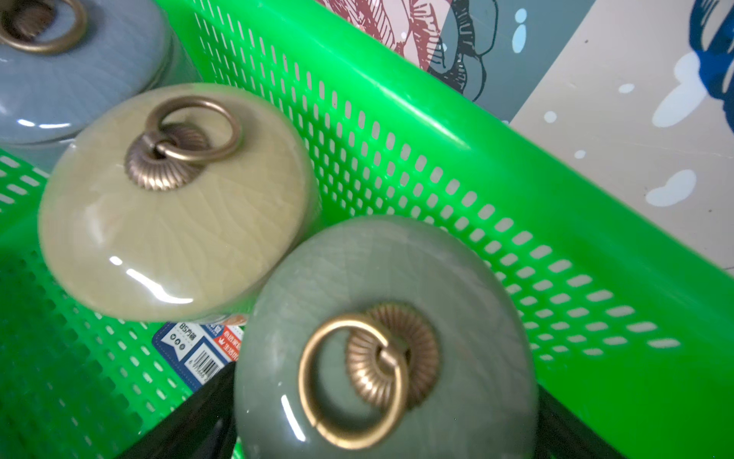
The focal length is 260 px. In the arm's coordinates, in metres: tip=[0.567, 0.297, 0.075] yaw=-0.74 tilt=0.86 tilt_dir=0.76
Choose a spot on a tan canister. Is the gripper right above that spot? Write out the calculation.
Tan canister: pixel (171, 222)
Spot straight below the gripper: (369, 374)
Gap right in the image ≈ -0.058 m
Gap up in the image ≈ 0.038 m
Image right, in the arm's axes = (cos(yaw), sin(yaw)) = (cos(-0.74), sin(-0.74)) = (0.738, -0.674)
Image up, in the arm's axes = (-sin(yaw), cos(yaw)) = (0.674, 0.738)
Move = gap right · image right + gap up · image up = -0.058 · (0.738, -0.674) + 0.038 · (0.674, 0.738) = (-0.017, 0.067) m
Goal = tip + move = (0.567, 0.297) + (-0.017, 0.067) = (0.550, 0.364) m
Length of the move = √((-0.017)² + 0.067²) = 0.069 m
Lined up (within 0.02 m)? 0.069 ≥ 0.02, so no
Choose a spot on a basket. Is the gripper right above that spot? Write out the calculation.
Basket: pixel (555, 190)
Spot straight below the gripper: (369, 374)
Gap right in the image ≈ 0.056 m
Gap up in the image ≈ 0.051 m
Image right, in the arm's axes = (cos(yaw), sin(yaw)) = (cos(-0.74), sin(-0.74)) = (0.738, -0.674)
Image up, in the arm's axes = (-sin(yaw), cos(yaw)) = (0.674, 0.738)
Move = gap right · image right + gap up · image up = 0.056 · (0.738, -0.674) + 0.051 · (0.674, 0.738) = (0.076, 0.000) m
Goal = tip + move = (0.567, 0.297) + (0.076, 0.000) = (0.643, 0.297) m
Length of the move = √(0.076² + 0.000²) = 0.076 m
Lined up (within 0.02 m)? 0.076 ≥ 0.02, so no
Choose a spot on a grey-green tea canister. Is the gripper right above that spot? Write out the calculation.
Grey-green tea canister: pixel (377, 285)
Spot straight below the gripper: (369, 374)
Gap right in the image ≈ 0.000 m
Gap up in the image ≈ 0.023 m
Image right, in the arm's axes = (cos(yaw), sin(yaw)) = (cos(-0.74), sin(-0.74)) = (0.738, -0.674)
Image up, in the arm's axes = (-sin(yaw), cos(yaw)) = (0.674, 0.738)
Move = gap right · image right + gap up · image up = 0.000 · (0.738, -0.674) + 0.023 · (0.674, 0.738) = (0.016, 0.017) m
Goal = tip + move = (0.567, 0.297) + (0.016, 0.017) = (0.583, 0.314) m
Length of the move = √(0.016² + 0.017²) = 0.023 m
Lined up (within 0.02 m)? 0.023 ≥ 0.02, so no
